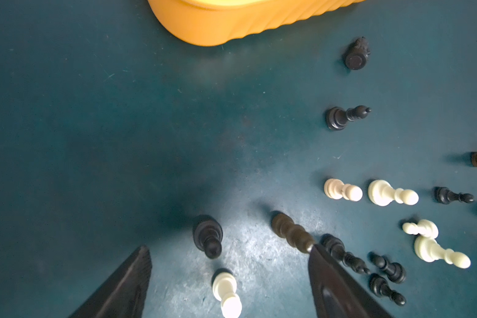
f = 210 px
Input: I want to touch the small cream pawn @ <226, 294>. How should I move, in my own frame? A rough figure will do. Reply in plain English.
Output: 0 inches to the left, 2 inches down and 1 inch forward to reach the small cream pawn @ <226, 294>.
